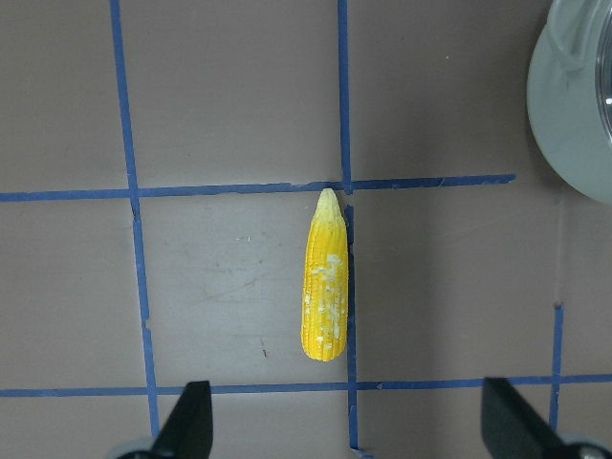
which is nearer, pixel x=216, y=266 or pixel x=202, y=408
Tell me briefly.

pixel x=202, y=408

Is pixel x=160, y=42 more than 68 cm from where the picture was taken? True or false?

false

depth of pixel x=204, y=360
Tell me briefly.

Maybe 52.6 cm.

